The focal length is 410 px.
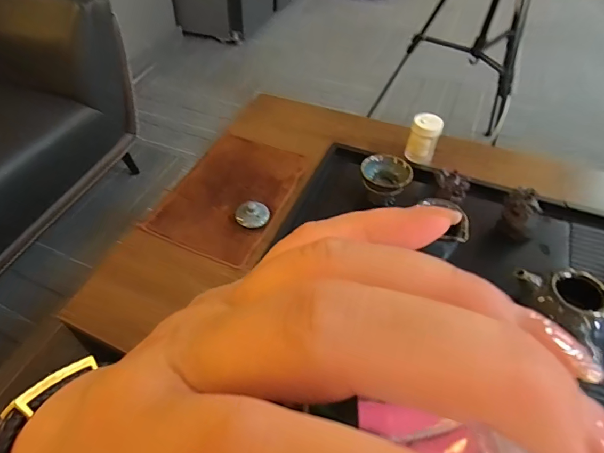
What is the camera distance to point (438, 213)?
12.2 centimetres

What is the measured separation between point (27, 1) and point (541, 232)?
4.286 ft

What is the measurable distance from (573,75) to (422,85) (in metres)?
1.040

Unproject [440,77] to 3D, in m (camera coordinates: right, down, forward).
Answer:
(0.566, -0.616, 1.740)

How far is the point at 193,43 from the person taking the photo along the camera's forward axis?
2.342 m

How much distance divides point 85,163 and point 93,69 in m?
0.281

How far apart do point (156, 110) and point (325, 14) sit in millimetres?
1273

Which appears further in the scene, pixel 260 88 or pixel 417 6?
pixel 417 6

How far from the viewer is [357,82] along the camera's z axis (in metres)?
2.029

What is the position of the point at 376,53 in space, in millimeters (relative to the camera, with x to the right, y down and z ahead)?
(367, -875, 2095)

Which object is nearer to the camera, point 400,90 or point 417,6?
point 400,90

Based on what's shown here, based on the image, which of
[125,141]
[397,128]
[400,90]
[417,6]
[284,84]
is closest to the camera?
[397,128]

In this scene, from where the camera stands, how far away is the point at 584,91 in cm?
223.0

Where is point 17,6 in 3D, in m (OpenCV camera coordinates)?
(-0.760, -0.590, 1.015)

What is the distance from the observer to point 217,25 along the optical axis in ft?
7.667

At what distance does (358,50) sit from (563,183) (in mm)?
1676

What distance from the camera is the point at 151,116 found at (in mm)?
1763

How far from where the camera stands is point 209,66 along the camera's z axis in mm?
1966

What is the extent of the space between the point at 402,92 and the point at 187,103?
97.6 centimetres

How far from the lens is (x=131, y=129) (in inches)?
52.08

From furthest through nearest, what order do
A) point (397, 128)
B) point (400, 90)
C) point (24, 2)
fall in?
point (400, 90)
point (24, 2)
point (397, 128)

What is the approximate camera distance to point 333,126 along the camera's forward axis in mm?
797
